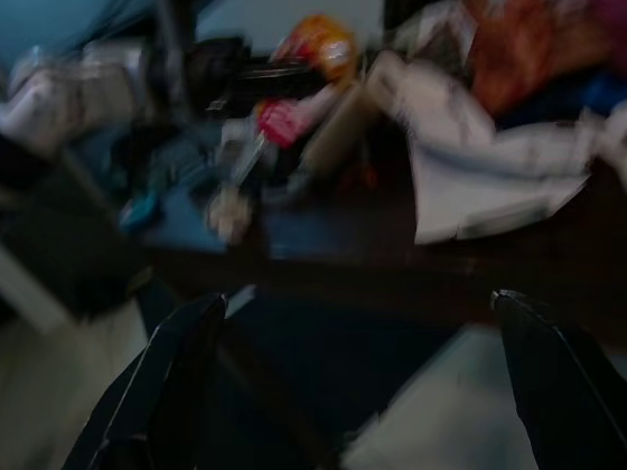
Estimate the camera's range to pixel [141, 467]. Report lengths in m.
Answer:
0.067
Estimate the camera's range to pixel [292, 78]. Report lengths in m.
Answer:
0.350
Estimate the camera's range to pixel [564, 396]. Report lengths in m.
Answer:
0.078
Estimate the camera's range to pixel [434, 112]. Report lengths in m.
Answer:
0.346
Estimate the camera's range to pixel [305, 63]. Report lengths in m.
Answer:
0.349
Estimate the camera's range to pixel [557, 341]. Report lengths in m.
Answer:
0.081
